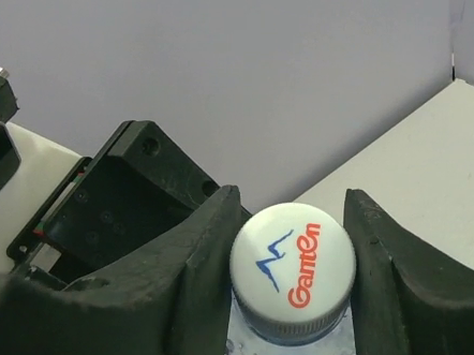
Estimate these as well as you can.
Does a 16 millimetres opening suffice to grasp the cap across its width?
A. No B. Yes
A
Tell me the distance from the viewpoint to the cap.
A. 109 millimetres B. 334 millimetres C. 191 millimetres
A
